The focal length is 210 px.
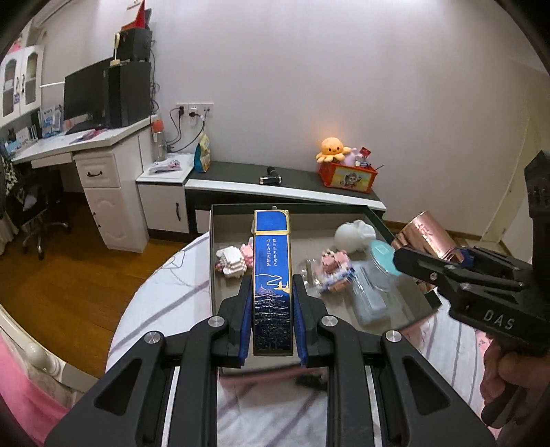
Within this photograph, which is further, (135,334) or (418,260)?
(135,334)

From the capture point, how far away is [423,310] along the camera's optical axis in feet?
0.725

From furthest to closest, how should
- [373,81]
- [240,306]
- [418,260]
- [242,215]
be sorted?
[373,81], [242,215], [418,260], [240,306]

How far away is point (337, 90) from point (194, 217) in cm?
116.3

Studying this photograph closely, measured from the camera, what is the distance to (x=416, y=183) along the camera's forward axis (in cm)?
145.3

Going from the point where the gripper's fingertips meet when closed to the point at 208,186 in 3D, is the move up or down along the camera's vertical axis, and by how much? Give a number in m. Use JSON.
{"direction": "up", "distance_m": 0.240}

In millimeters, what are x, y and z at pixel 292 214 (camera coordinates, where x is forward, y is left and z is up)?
(340, -37, 19)

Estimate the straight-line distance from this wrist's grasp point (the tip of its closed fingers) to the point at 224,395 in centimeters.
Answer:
14.1

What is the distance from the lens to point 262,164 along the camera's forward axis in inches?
54.20

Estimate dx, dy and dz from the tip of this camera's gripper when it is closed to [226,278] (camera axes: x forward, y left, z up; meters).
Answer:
(0.139, 0.058, -0.034)

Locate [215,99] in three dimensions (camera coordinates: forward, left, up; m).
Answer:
(1.093, 0.331, 0.769)

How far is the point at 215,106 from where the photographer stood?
1122mm

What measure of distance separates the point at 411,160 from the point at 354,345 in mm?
1759

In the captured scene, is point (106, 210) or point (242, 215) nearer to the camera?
point (242, 215)

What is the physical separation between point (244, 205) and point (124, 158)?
0.923 metres

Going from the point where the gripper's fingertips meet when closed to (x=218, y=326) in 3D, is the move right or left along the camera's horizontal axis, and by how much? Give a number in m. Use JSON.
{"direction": "left", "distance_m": 0.021}

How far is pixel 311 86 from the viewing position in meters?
1.057

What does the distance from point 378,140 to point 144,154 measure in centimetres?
152.9

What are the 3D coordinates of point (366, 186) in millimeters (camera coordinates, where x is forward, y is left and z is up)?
(1237, -620, 251)

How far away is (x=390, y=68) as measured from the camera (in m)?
0.922

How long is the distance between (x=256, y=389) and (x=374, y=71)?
61.02 inches

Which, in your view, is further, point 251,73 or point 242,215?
point 251,73

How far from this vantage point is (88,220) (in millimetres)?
1251

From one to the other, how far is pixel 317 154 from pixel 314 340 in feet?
4.588

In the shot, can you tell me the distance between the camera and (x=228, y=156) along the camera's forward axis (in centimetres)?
133.3

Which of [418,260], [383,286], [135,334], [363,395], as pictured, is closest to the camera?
[363,395]

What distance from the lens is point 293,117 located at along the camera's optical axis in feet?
3.882
